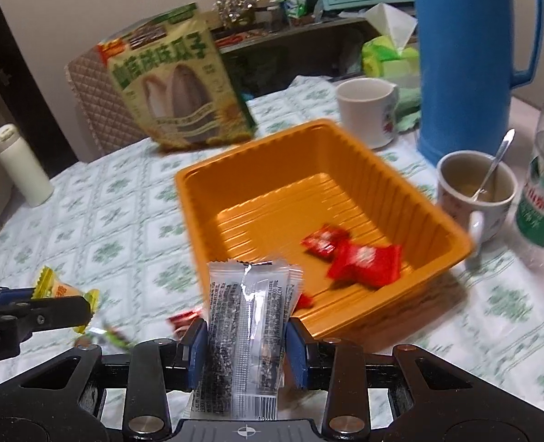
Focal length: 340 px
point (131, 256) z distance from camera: 16.3 in
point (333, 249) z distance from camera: 13.3 in
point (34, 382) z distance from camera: 2.4 in
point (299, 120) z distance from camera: 22.9 in
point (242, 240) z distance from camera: 15.4 in
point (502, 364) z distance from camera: 8.6 in
